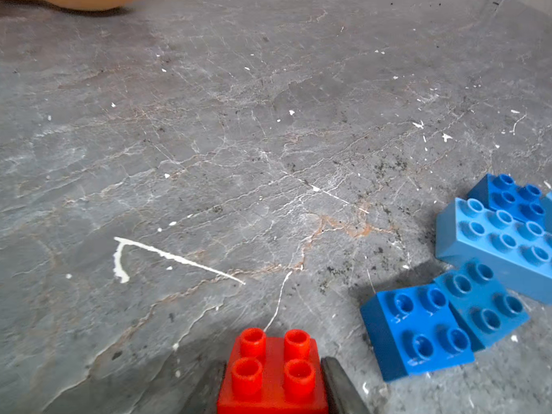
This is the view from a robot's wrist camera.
* **required end effector move to reach the blue bricks at (506, 245):** 119 millimeters right / 17 millimeters up / 56 millimeters forward
